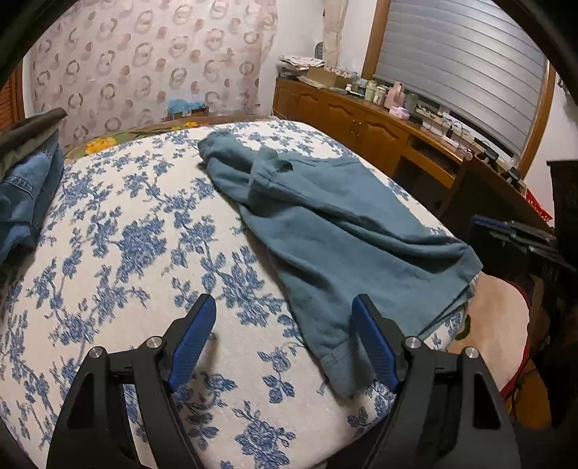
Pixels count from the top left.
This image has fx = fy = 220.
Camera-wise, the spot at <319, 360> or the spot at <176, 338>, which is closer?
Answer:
The spot at <176, 338> is closest.
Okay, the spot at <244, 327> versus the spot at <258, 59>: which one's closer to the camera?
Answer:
Closer: the spot at <244, 327>
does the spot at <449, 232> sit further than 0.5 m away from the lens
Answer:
No.
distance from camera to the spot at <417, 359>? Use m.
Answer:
It's roughly 0.061 m from the lens.
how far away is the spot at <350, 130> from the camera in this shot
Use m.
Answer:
It's roughly 1.339 m from the lens.
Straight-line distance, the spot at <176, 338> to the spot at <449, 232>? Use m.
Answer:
0.319 m
